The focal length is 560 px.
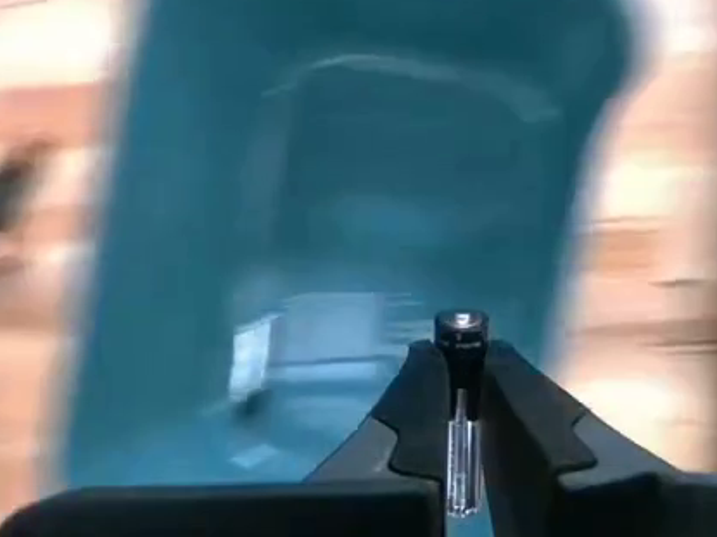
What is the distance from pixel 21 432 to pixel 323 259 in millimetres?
170

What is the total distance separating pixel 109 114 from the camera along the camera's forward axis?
265 millimetres

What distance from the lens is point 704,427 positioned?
0.21 m

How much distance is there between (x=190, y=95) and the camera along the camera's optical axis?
0.25 meters

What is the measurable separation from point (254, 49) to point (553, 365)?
184 mm

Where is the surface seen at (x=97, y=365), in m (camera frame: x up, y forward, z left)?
(-0.044, 0.262, 0.116)

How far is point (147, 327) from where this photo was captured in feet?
0.83

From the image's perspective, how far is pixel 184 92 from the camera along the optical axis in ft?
0.81

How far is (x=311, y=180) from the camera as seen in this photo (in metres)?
0.24

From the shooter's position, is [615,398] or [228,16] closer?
[615,398]

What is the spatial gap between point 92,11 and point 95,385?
170 mm

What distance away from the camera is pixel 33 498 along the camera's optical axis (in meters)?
0.28

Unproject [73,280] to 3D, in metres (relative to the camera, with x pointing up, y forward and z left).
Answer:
(-0.006, 0.270, 0.131)

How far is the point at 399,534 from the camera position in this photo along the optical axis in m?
0.04

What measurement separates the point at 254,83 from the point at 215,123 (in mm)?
25

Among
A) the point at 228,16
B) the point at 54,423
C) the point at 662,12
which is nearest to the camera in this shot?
the point at 662,12

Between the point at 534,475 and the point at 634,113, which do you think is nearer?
the point at 534,475

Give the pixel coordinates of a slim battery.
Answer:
(460,413)
